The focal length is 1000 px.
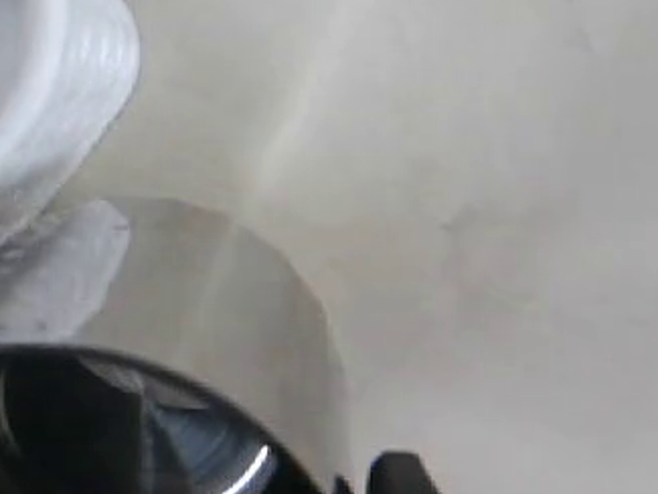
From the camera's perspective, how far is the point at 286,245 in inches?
7.31

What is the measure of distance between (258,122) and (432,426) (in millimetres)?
66

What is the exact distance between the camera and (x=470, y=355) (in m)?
0.188

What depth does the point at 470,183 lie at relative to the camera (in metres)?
0.184

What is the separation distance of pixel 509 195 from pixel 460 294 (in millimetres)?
20

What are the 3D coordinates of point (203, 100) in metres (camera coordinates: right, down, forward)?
(-0.023, -0.027, 0.183)

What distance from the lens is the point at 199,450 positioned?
0.148m

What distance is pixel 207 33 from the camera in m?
0.181

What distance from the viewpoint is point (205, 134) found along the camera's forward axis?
184 millimetres

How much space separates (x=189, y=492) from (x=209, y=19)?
8.5 centimetres

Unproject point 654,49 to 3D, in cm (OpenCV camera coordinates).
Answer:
(5.8, -3.5, 18.0)

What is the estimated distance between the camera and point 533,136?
0.598 feet

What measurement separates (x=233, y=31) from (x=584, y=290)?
0.262ft

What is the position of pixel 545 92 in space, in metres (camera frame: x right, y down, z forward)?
(0.039, -0.028, 0.181)

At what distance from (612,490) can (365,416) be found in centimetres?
4.9

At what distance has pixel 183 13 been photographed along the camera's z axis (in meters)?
0.181

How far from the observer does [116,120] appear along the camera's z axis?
18.3 cm

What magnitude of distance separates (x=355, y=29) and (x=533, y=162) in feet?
0.132
